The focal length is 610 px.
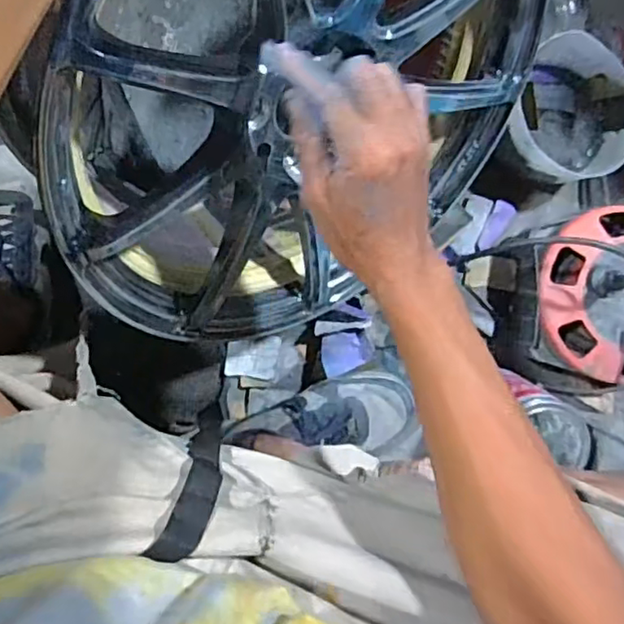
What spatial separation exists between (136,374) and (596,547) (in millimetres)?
478

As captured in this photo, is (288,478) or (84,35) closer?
(84,35)

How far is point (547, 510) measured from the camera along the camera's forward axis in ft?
1.166

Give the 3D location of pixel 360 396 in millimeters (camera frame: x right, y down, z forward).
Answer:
(52, 94, 737)

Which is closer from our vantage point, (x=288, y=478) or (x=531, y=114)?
(x=288, y=478)

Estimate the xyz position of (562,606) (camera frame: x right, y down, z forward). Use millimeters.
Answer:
(123, 145, 342)

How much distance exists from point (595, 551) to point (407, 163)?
0.230m

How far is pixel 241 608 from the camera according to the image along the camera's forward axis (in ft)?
1.167

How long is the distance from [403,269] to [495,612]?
198 mm

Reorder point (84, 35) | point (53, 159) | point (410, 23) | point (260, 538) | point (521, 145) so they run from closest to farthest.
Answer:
point (84, 35) < point (53, 159) < point (260, 538) < point (410, 23) < point (521, 145)

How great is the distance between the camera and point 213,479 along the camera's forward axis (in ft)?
1.394

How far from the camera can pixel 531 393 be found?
28.41 inches

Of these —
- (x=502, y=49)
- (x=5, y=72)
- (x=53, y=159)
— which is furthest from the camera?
(x=502, y=49)

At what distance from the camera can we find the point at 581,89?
75.0 cm

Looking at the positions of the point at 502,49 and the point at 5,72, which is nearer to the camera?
the point at 5,72

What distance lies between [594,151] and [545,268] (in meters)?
0.169

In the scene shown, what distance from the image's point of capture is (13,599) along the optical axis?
28.9 centimetres

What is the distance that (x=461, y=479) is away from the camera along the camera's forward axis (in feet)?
1.249

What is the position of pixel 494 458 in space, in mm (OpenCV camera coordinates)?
(100, 80, 369)

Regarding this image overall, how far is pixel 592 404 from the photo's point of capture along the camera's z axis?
0.823 m

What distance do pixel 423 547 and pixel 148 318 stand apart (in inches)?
10.21

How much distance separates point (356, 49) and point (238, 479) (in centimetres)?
33.6

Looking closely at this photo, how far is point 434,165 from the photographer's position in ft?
2.013
